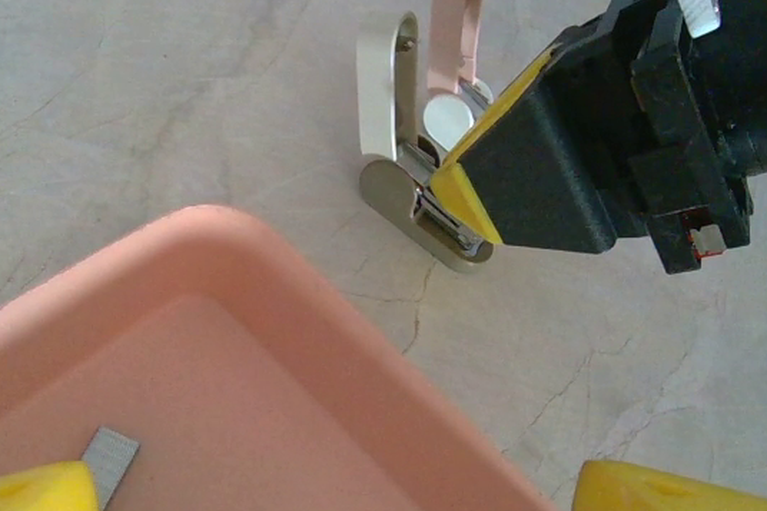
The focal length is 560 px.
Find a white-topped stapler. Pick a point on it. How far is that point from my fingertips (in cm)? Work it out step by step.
Where the fingertips would meet: at (335, 492), depth ≈ 9.3 cm
White-topped stapler: at (401, 156), depth ≈ 22.7 cm
Forward = object depth - fingertip depth = 22.7 - 9.3 = 13.4 cm
Right of the fingertips ≈ 2.8 cm
Down from the fingertips ≈ -8.5 cm
Distance = √(forward² + right² + down²) = √(13.4² + 2.8² + (-8.5)²) = 16.1 cm
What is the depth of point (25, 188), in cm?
18.9
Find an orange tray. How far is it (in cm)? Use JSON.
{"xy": [305, 470], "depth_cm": 17.6}
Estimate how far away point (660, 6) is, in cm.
15.7
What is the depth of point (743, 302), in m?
0.312
